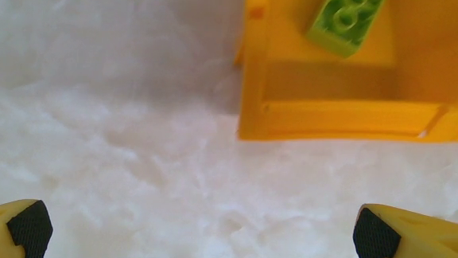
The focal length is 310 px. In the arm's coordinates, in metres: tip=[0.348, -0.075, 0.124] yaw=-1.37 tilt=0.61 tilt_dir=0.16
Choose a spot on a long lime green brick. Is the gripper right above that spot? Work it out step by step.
Long lime green brick: at (349, 11)
Going straight down, the gripper lands at: (194, 183)
Gap right in the image ≈ 0.094 m
Gap up in the image ≈ 0.106 m
Image right, in the arm's axes = (cos(yaw), sin(yaw)) = (cos(-1.37), sin(-1.37)) = (0.199, -0.980)
Image up, in the arm's axes = (-sin(yaw), cos(yaw)) = (0.980, 0.199)
Move = gap right * image right + gap up * image up = 0.094 * (0.199, -0.980) + 0.106 * (0.980, 0.199) = (0.123, -0.071) m
Target = tip + move = (0.348, -0.075) + (0.123, -0.071) = (0.471, -0.146) m
Distance to move = sqrt(0.123^2 + (-0.071)^2) = 0.142 m
Lined up (within 0.02 m)? 0.142 >= 0.02, so no
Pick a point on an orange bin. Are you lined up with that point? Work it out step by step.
Orange bin: at (393, 91)
Going straight down, the gripper lands at: (194, 183)
Gap right in the image ≈ 0.131 m
Gap up in the image ≈ 0.060 m
Image right, in the arm's axes = (cos(yaw), sin(yaw)) = (cos(-1.37), sin(-1.37)) = (0.199, -0.980)
Image up, in the arm's axes = (-sin(yaw), cos(yaw)) = (0.980, 0.199)
Move = gap right * image right + gap up * image up = 0.131 * (0.199, -0.980) + 0.060 * (0.980, 0.199) = (0.085, -0.116) m
Target = tip + move = (0.348, -0.075) + (0.085, -0.116) = (0.433, -0.191) m
Distance to move = sqrt(0.085^2 + (-0.116)^2) = 0.144 m
Lined up (within 0.02 m)? 0.144 >= 0.02, so no
